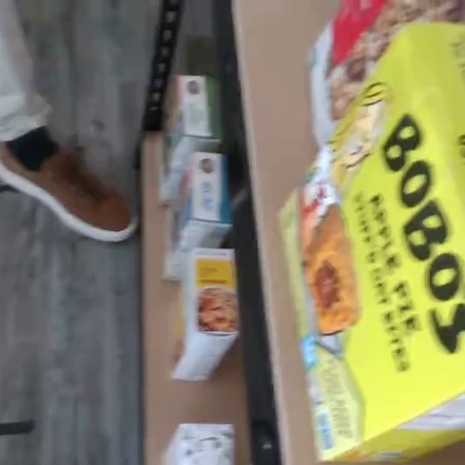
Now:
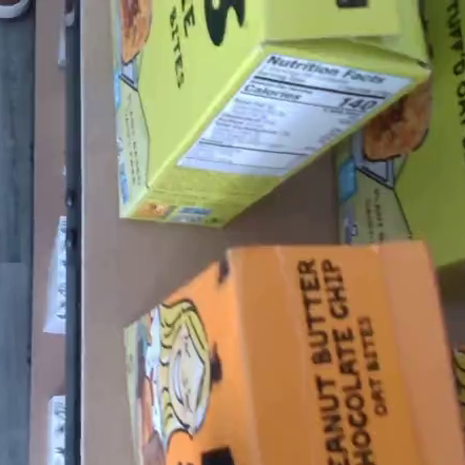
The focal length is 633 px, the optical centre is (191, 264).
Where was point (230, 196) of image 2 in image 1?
[427, 443]
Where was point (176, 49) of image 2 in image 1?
[395, 341]
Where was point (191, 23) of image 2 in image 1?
[414, 328]
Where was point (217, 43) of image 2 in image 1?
[451, 352]
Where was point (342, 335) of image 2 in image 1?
out of view
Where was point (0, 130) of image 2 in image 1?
[111, 340]
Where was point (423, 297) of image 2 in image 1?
out of view
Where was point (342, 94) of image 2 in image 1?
out of view
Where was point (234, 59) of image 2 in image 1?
out of view
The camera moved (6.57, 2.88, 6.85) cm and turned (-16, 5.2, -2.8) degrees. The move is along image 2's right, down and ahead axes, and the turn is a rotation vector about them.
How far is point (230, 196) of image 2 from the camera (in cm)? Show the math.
Same point in image 1: (427, 443)
Lens distortion: small
Without the rotation = (427, 443) rotated by (16, -5.2, 2.8) degrees = (351, 268)
Shift in x = 351 − 230 = 121 px
Pixels from centre = 351 − 191 = 160 px
Depth = (focal length × move right − pixels from centre × move ahead) / shift = (633 × 6.57 − 160 × 6.85) / 121 = (4158.81 − 1096) / 121 = 3062.81 / 121 = 25.3 cm
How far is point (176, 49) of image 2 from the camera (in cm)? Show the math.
Same point in image 1: (395, 341)
Lens distortion: small
Without the rotation = (395, 341) rotated by (16, -5.2, 2.8) degrees = (334, 172)
Shift in x = 334 − 176 = 158 px
Pixels from centre = 334 − 191 = 143 px
Depth = (focal length × move right − pixels from centre × move ahead) / shift = (633 × 6.57 − 143 × 6.85) / 158 = (4158.81 − 979.55) / 158 = 3179.26 / 158 = 20.1 cm
